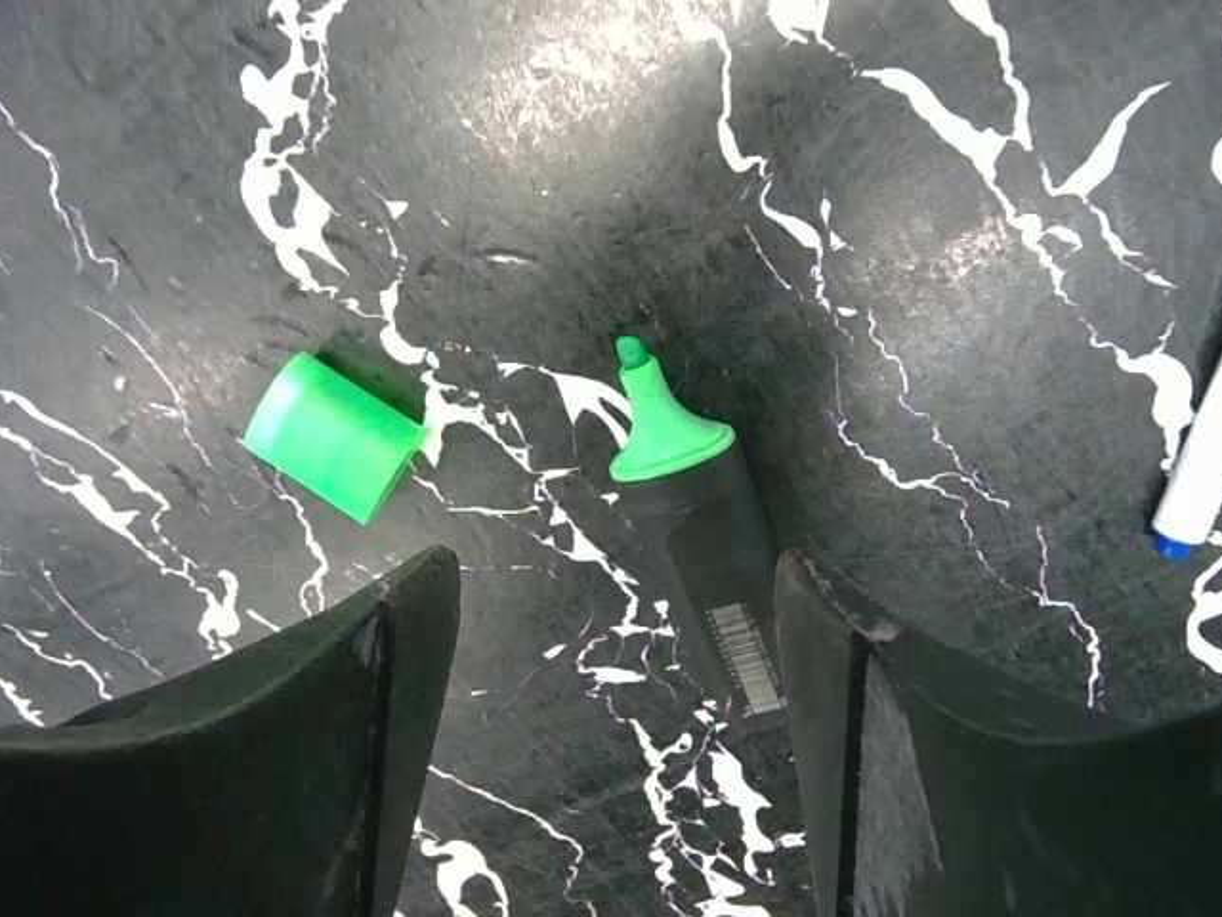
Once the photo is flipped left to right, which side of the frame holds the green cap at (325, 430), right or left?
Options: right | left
right
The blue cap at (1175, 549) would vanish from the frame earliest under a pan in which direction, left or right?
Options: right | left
left
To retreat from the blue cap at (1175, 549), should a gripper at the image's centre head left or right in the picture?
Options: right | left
left
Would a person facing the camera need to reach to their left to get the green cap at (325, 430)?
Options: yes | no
no
